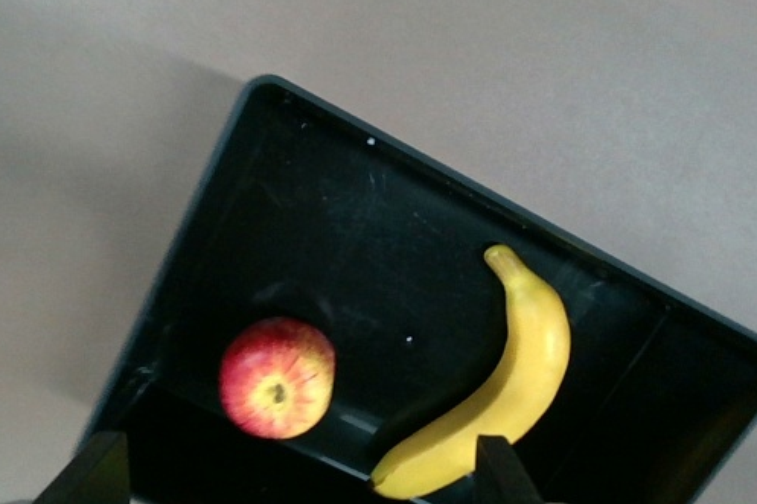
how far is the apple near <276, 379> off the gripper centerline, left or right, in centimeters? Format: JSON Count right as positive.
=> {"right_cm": -2.6}
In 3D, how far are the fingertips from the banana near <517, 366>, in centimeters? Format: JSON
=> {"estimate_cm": 24.4}
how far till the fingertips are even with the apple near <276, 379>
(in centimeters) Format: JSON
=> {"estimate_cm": 18.0}
